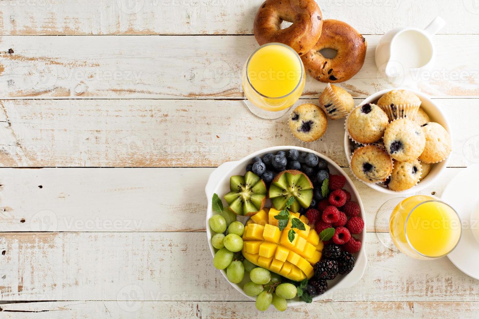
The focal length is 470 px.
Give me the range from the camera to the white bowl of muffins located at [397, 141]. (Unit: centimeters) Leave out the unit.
67.9
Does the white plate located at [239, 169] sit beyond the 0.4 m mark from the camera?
Yes
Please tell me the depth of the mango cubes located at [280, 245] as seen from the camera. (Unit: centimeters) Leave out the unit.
71.0
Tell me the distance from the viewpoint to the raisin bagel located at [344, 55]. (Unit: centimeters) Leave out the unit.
75.8
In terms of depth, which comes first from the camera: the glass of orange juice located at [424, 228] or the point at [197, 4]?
glass of orange juice located at [424, 228]
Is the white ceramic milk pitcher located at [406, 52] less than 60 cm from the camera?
No
